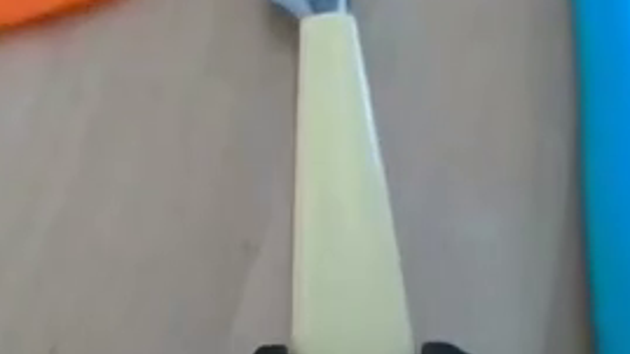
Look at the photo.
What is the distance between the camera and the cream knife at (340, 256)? About 99 millimetres.
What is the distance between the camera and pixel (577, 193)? About 104 millimetres.
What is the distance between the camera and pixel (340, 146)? About 106 millimetres.
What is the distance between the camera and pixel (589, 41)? About 112 millimetres.
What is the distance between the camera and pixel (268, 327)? About 96 millimetres.
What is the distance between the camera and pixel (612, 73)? About 108 millimetres.
